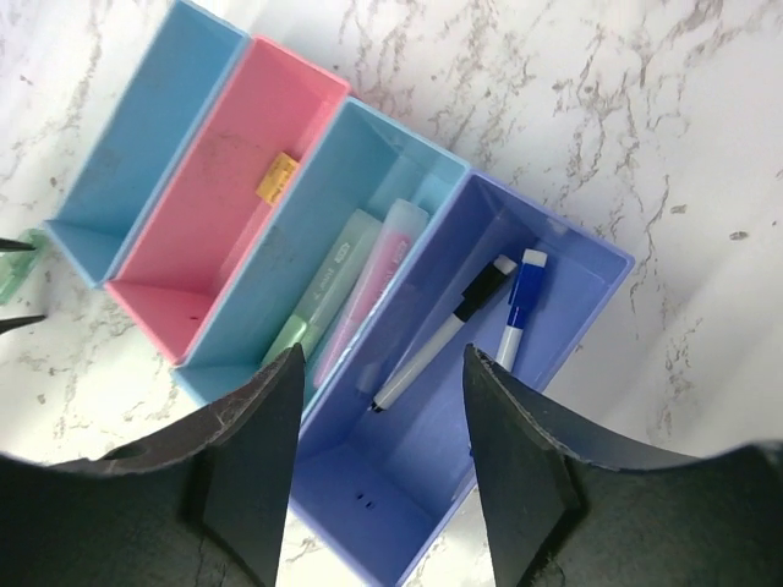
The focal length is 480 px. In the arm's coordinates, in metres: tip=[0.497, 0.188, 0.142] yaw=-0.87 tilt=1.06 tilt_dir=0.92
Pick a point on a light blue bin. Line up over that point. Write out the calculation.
Light blue bin: pixel (193, 51)
Spot straight below the gripper: (465, 364)
Offset right in the image ≈ -0.158 m
Offset up in the image ≈ 0.197 m
Image right, in the arm's axes = (cos(yaw), sin(yaw)) = (cos(-0.87), sin(-0.87)) = (0.645, -0.764)
Image up, in the arm's axes = (-sin(yaw), cos(yaw)) = (0.764, 0.645)
Move = offset right · image right + offset up · image up = -0.158 · (0.645, -0.764) + 0.197 · (0.764, 0.645) = (0.049, 0.248) m
New position = tip + move = (0.497, 0.188) + (0.049, 0.248) = (0.546, 0.436) m
Distance to move = √(0.049² + 0.248²) = 0.253 m
Lined up already (within 0.02 m)? 0.253 ≥ 0.02, so no
